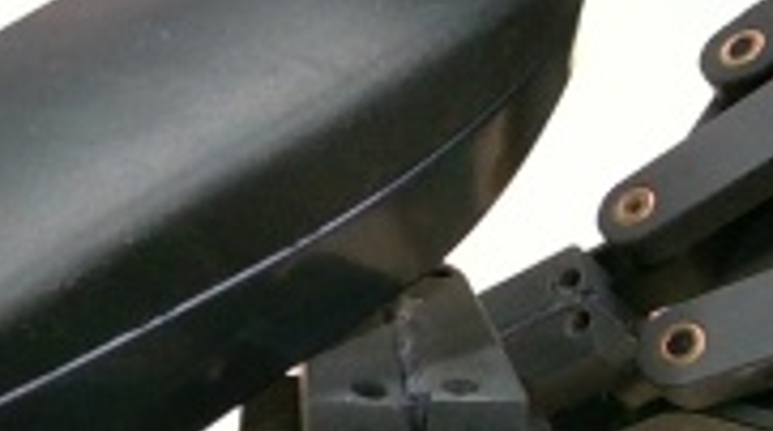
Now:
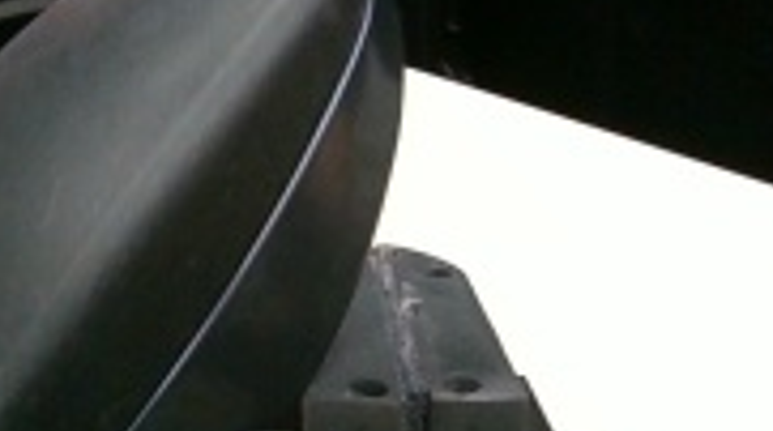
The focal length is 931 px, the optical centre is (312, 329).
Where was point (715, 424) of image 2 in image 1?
[647, 92]
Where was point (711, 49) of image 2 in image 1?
out of view
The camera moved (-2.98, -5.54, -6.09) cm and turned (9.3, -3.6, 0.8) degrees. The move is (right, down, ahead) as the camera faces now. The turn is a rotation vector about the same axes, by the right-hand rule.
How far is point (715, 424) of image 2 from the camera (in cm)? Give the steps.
Same point in image 1: (647, 92)
Lens distortion: small
Without the rotation = (647, 92) rotated by (-9.3, 3.6, -0.8) degrees = (702, 239)
Parallax in y = 239 - 424 = -185 px
Pixels from centre = 239 - 329 = -90 px
Depth = (focal length * move down - pixels from centre * move ahead) / parallax = (931 * (-5.54) - (-90) * (-6.09)) / (-185) = (-5157.74 - 548.1) / (-185) = -5705.84 / (-185) = 30.8 cm
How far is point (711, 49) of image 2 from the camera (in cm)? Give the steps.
Same point in image 1: out of view, so can't triangulate
Depth by eye ≈ 104.9 cm
